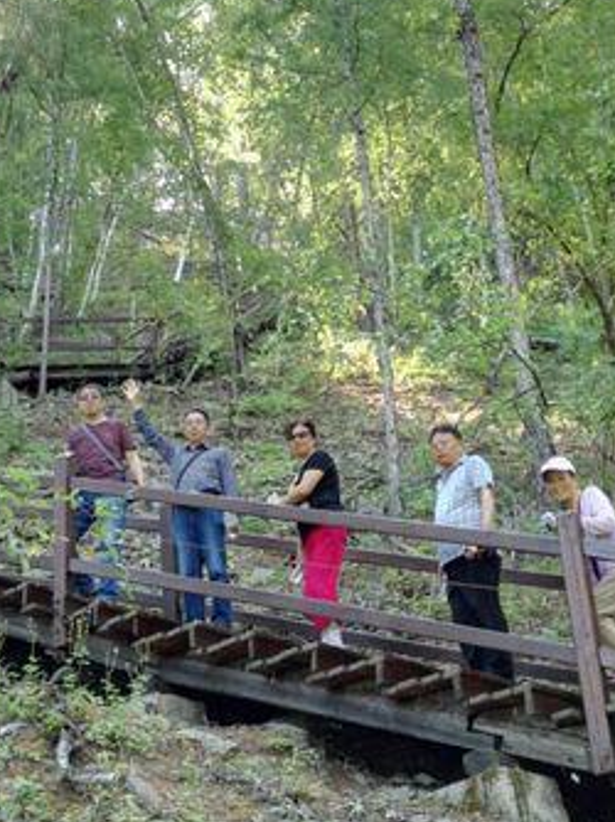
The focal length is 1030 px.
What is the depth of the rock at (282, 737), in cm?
714.6
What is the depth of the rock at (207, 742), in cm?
680.9
